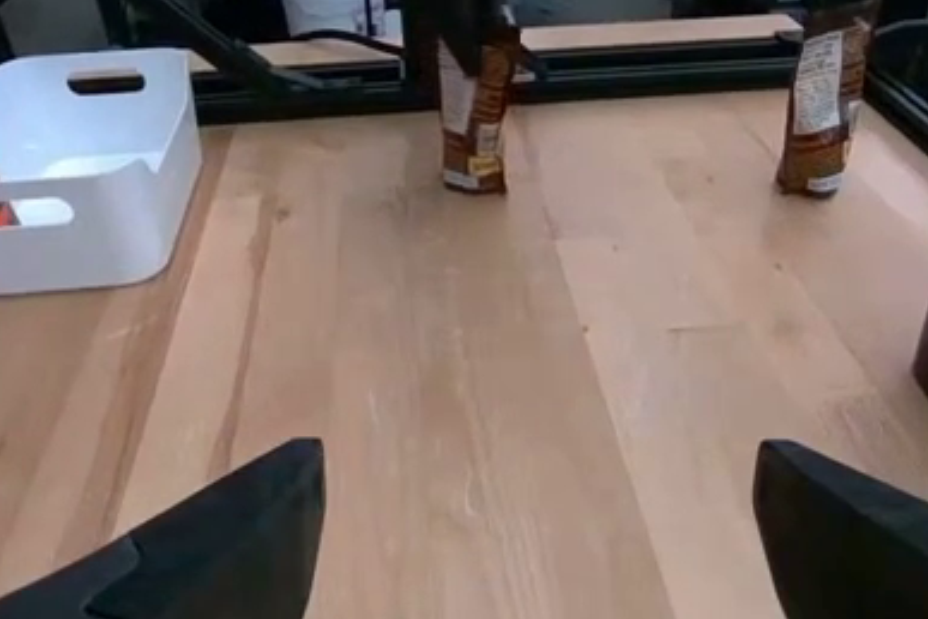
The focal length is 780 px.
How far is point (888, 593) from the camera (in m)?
0.078
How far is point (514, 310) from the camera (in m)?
0.457
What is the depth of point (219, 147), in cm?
62.7
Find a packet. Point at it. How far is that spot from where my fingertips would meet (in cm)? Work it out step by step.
Where the fingertips would meet: pixel (543, 466), depth ≈ 10.9 cm
Packet: pixel (838, 29), depth ≈ 49.6 cm
Forward = object depth - fingertip depth = 49.6 - 10.9 = 38.7 cm
Right of the fingertips ≈ 22.7 cm
Down from the fingertips ≈ -21.3 cm
Distance = √(forward² + right² + down²) = √(38.7² + 22.7² + (-21.3)²) = 49.7 cm
